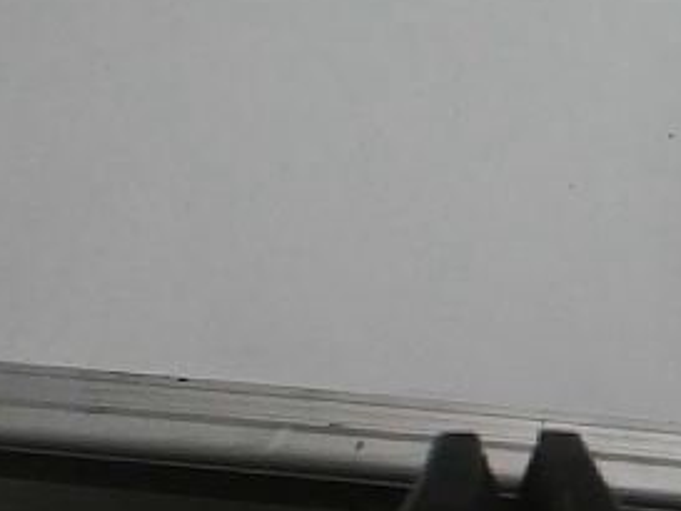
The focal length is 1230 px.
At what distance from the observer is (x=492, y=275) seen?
1.059 ft

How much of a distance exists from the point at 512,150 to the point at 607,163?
0.03m

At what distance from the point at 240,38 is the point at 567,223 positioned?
0.10m

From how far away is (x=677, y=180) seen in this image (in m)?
0.32

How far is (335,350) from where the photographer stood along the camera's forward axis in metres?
0.32

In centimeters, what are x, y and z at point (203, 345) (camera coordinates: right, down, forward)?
(-3.5, 2.3, 32.8)

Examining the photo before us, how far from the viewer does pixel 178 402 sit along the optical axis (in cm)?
32.3

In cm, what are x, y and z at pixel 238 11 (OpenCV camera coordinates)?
(-2.9, -6.9, 35.1)

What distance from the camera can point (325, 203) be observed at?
333mm

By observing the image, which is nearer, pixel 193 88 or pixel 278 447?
pixel 278 447

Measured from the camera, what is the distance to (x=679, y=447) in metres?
0.30

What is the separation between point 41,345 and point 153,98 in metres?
0.07

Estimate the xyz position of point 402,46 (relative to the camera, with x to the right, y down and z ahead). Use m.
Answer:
(0.017, -0.059, 0.341)

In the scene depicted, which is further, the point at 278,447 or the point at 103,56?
the point at 103,56

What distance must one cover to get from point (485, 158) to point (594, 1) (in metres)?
0.06

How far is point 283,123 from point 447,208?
0.05 metres

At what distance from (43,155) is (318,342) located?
0.301ft

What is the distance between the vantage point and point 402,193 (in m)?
0.33

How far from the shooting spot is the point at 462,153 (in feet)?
1.09

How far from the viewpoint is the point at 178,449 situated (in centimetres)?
31.8
